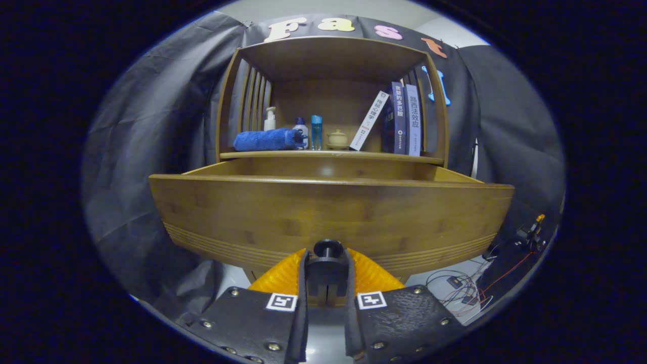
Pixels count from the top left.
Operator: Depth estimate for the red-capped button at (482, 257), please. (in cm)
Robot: I can't answer that: there isn't a red-capped button in the photo.
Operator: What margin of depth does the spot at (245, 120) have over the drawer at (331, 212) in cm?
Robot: Around 26.8 centimetres.
